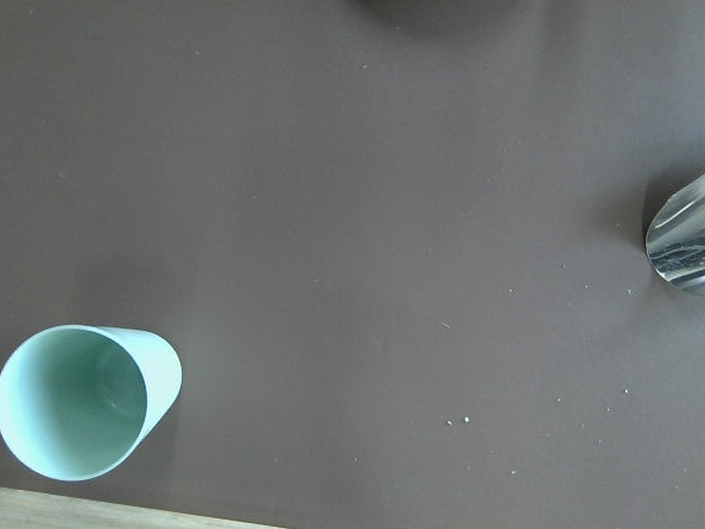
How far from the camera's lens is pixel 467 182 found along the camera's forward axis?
35.3cm

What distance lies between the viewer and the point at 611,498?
1.138 ft

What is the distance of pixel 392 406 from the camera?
350 mm

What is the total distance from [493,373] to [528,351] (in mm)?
26

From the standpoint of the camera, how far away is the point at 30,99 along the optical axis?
14.13 inches

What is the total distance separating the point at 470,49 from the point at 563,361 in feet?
0.688

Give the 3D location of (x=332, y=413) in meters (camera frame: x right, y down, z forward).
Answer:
(-0.012, 0.095, 0.350)

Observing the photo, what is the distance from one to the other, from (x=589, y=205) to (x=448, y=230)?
9.2cm

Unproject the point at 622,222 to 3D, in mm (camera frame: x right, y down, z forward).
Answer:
(173, -27, 350)

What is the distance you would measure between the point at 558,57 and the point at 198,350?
0.300 metres

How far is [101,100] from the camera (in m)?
0.358

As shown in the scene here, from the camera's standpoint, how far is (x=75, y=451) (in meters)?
0.293

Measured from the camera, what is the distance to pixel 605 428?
0.348m

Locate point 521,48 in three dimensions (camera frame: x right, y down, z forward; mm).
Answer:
(110, -141, 354)

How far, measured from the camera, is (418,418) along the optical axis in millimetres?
350

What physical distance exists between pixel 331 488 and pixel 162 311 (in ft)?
0.512

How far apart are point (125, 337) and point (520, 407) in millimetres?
239

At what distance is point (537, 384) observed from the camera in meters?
0.349
